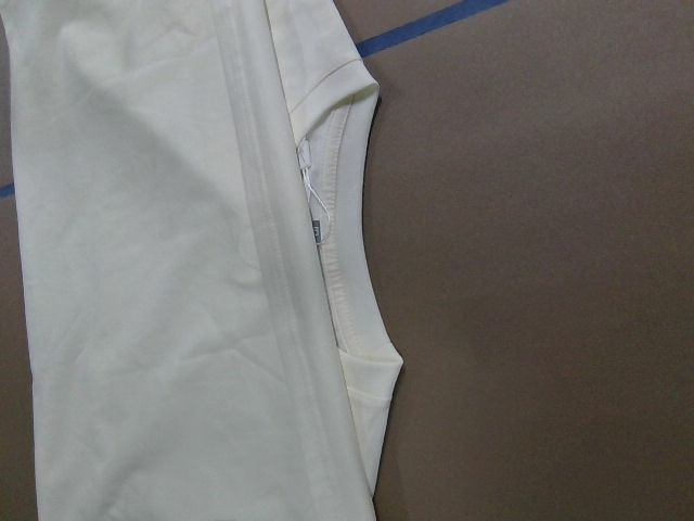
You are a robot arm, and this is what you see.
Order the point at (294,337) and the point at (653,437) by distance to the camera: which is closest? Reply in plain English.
The point at (653,437) is in front.

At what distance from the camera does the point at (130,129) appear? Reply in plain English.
The camera is 14.8 in from the point at (130,129).

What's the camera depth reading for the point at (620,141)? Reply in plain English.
About 9.9 in.

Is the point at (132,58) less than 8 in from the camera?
no

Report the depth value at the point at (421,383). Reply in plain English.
11.2 in, roughly.

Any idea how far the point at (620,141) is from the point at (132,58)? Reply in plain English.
I'd say 13.5 in.

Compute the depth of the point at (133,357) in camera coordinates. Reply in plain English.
The camera is 14.4 in from the point at (133,357).

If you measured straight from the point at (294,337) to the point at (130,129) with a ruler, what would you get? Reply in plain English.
Somewhere around 8.0 in.

